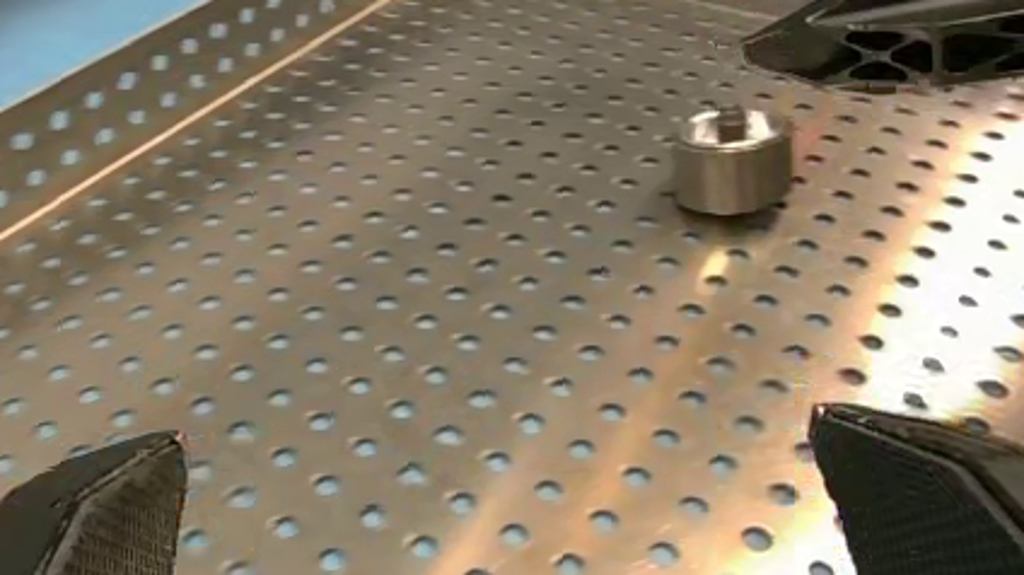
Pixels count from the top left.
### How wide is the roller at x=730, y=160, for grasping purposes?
3.4 cm

